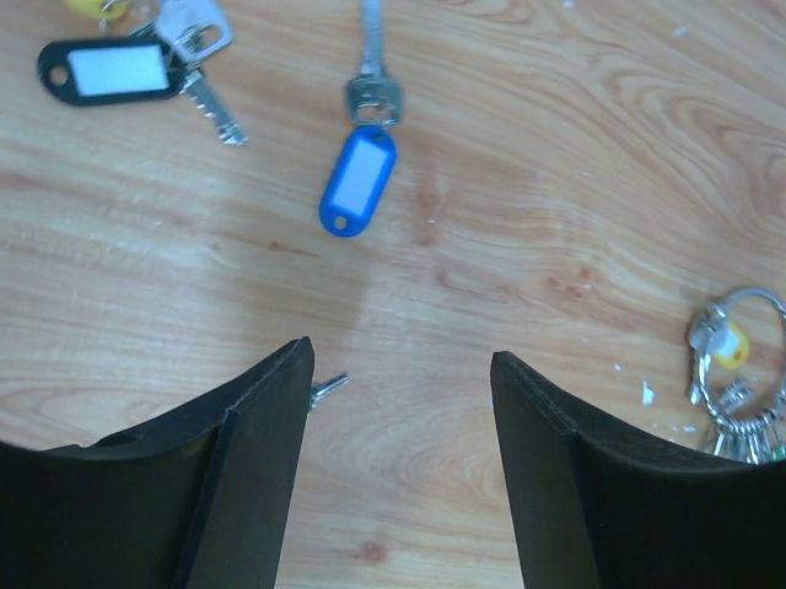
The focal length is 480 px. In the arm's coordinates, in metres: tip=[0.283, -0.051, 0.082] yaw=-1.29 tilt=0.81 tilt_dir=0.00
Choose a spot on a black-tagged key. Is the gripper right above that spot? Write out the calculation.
Black-tagged key: at (105, 69)
Where the gripper would land: (356, 323)
Gap right in the picture ≈ -0.096 m
Gap up in the picture ≈ 0.096 m
Picture right, in the arm's axes = (cos(yaw), sin(yaw)) = (cos(-1.29), sin(-1.29)) = (0.277, -0.961)
Picture up, in the arm's axes = (-sin(yaw), cos(yaw)) = (0.961, 0.277)
Move = gap right * picture right + gap up * picture up = -0.096 * (0.277, -0.961) + 0.096 * (0.961, 0.277) = (0.066, 0.119) m
New position = tip + move = (0.283, -0.051) + (0.066, 0.119) = (0.349, 0.068) m
Length of the move = sqrt(0.066^2 + 0.119^2) = 0.136 m
Lined up (within 0.02 m)? 0.136 >= 0.02, so no
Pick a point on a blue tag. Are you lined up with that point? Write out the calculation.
Blue tag: at (359, 184)
Where the gripper would land: (356, 323)
Gap right in the picture ≈ -0.001 m
Gap up in the picture ≈ 0.061 m
Picture right, in the arm's axes = (cos(yaw), sin(yaw)) = (cos(-1.29), sin(-1.29)) = (0.277, -0.961)
Picture up, in the arm's axes = (-sin(yaw), cos(yaw)) = (0.961, 0.277)
Move = gap right * picture right + gap up * picture up = -0.001 * (0.277, -0.961) + 0.061 * (0.961, 0.277) = (0.058, 0.018) m
New position = tip + move = (0.283, -0.051) + (0.058, 0.018) = (0.341, -0.033) m
Length of the move = sqrt(0.058^2 + 0.018^2) = 0.061 m
Lined up (within 0.02 m)? 0.061 >= 0.02, so no
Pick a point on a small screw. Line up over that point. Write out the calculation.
Small screw: at (329, 387)
Where the gripper would land: (356, 323)
Gap right in the picture ≈ -0.013 m
Gap up in the picture ≈ -0.030 m
Picture right, in the arm's axes = (cos(yaw), sin(yaw)) = (cos(-1.29), sin(-1.29)) = (0.277, -0.961)
Picture up, in the arm's axes = (-sin(yaw), cos(yaw)) = (0.961, 0.277)
Move = gap right * picture right + gap up * picture up = -0.013 * (0.277, -0.961) + (-0.030) * (0.961, 0.277) = (-0.032, 0.004) m
New position = tip + move = (0.283, -0.051) + (-0.032, 0.004) = (0.251, -0.047) m
Length of the move = sqrt((-0.032)^2 + 0.004^2) = 0.032 m
Lined up to begin with (within 0.02 m)? 0.032 >= 0.02, so no
